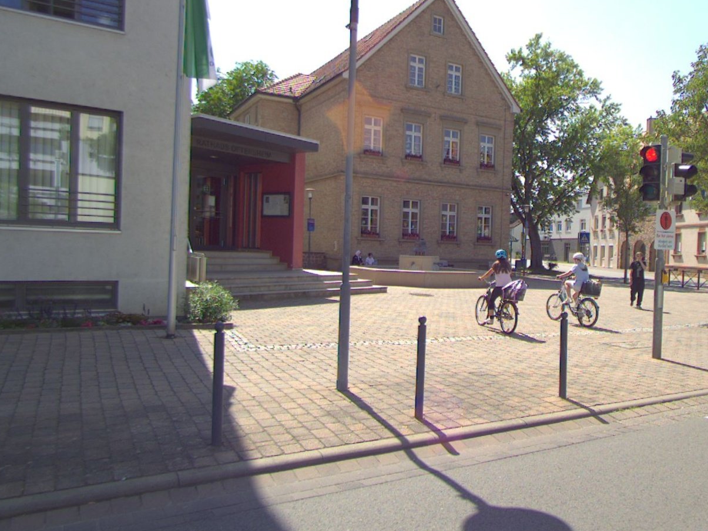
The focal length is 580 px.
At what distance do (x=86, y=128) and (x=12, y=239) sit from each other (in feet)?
7.12

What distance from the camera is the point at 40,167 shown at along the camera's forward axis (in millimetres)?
10310

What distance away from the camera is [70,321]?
915cm

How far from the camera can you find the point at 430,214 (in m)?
32.4

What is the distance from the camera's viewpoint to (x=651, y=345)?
830 cm

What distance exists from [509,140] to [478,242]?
9374 mm

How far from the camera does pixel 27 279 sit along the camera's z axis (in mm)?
10028

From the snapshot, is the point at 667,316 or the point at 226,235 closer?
the point at 667,316

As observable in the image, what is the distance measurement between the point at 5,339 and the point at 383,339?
4.93 metres

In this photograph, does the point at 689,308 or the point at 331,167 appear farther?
the point at 331,167

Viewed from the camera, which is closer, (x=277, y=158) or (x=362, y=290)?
(x=362, y=290)

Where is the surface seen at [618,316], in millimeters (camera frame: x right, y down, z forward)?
(6252, 1166, 13032)

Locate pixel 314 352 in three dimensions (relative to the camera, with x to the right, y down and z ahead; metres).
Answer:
(-0.52, 1.13, 7.98)

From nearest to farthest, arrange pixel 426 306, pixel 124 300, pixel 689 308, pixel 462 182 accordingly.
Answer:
pixel 124 300 < pixel 426 306 < pixel 689 308 < pixel 462 182

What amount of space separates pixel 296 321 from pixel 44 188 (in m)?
4.65

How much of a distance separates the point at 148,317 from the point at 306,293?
5.81 m

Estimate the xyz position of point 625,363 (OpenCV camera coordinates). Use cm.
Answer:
(372, 130, 757)

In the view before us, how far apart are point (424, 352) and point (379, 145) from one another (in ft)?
78.5

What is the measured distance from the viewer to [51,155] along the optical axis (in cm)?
1037

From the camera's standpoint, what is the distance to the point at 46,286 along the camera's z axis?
10.6 m

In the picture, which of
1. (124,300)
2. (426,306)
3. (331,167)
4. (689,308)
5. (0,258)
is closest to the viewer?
(0,258)

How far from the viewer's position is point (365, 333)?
9.41 meters

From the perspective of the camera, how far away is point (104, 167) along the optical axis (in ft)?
35.2
